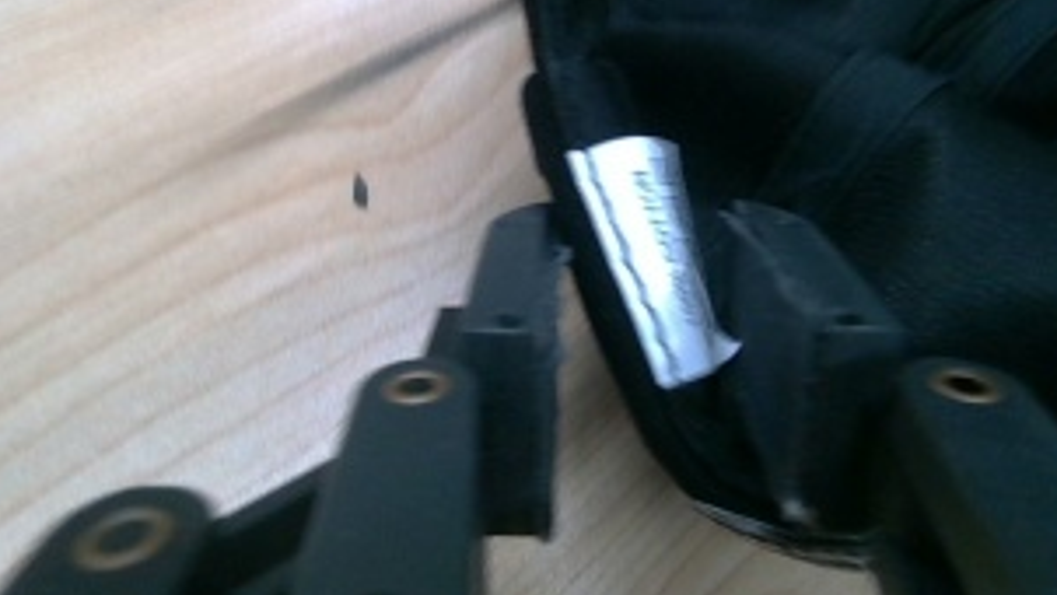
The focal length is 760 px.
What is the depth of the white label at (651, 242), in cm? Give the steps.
Actual span ≈ 3.2 cm
Opposite edges: (616, 136), (696, 378)
Span in pixels = √((696 - 616)² + (378 - 136)²) = 255 px
Distance = focal length × actual span / span in pixels = 760 × 3.2 / 255 = 9.5 cm
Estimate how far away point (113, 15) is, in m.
0.162
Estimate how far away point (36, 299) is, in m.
0.131
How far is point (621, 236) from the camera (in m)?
0.095
